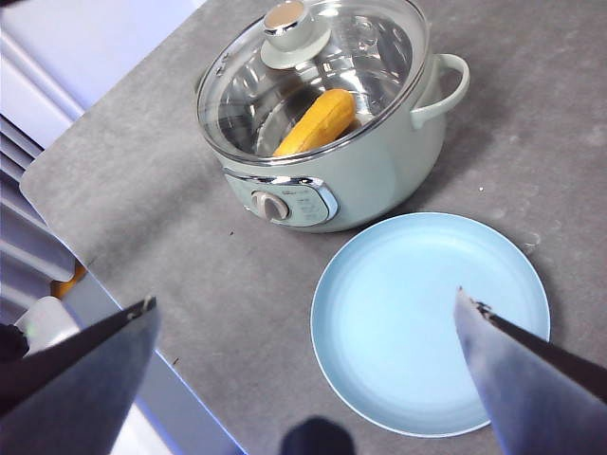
### Give me the range from the camera to the short yellow-orange corn cob at pixel (318, 122). Report lengths in cm. No need to be exact.
45 centimetres

### Work out how far the surface at (266, 20) is from the camera's viewpoint. Report lengths in cm. No need to be exact.
38 centimetres

### Tell which is farther away: the surface at (150, 411) or the surface at (224, 241).
the surface at (224, 241)

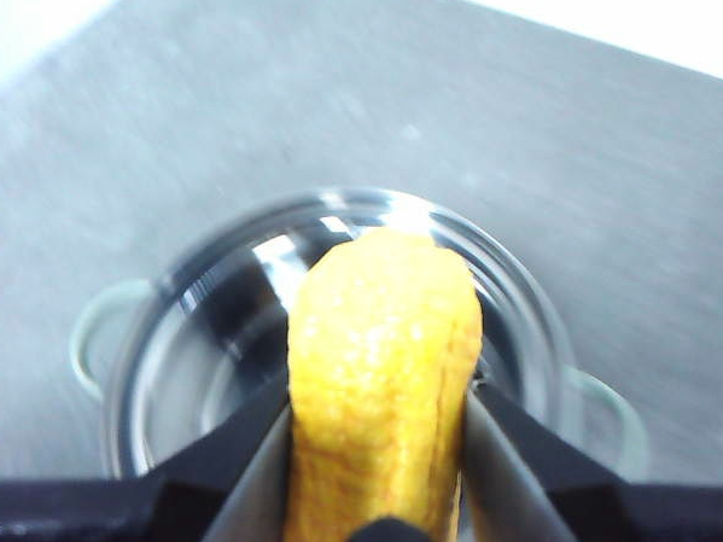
### Give me the range from the camera to the surface at (231, 6). Report lengths in cm. No need to be exact.
65 centimetres

### Work out how far the corn at pixel (383, 383) is from the camera's viewpoint. Report lengths in cm. No need to be exact.
10 centimetres

### Tell which is farther away: the surface at (7, 477) or the surface at (141, 48).
the surface at (141, 48)

